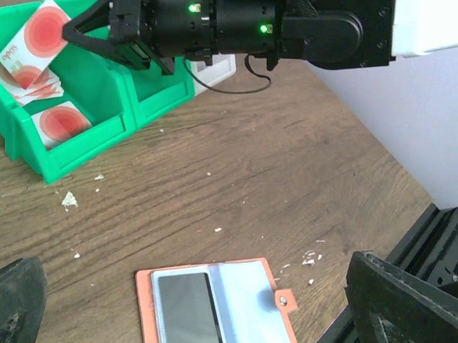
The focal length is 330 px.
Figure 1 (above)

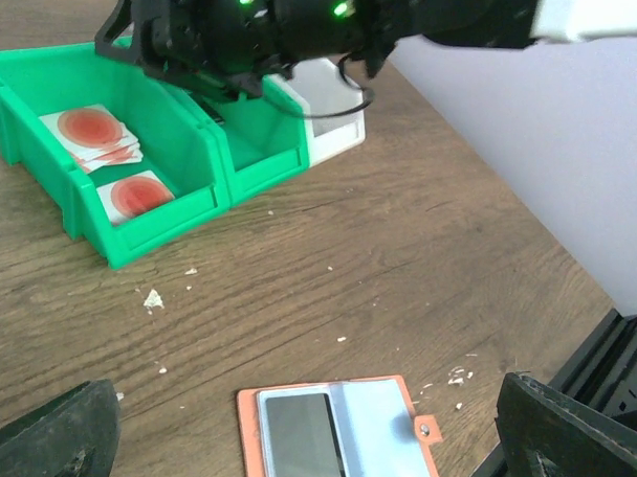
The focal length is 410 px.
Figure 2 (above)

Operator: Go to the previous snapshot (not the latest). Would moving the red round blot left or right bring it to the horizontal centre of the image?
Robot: right
